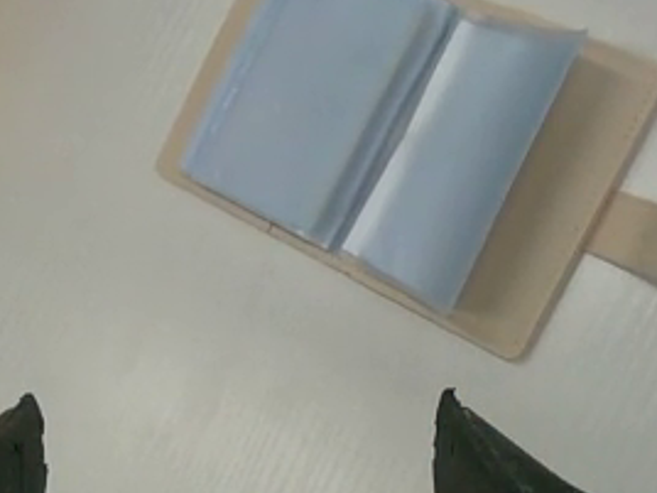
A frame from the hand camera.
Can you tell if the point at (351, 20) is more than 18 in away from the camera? nope
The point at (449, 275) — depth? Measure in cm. 30.5 cm
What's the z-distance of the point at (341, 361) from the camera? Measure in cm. 33.6 cm
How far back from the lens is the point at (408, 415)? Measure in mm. 324 mm
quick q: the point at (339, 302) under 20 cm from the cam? nope
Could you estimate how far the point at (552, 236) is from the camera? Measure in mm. 313 mm
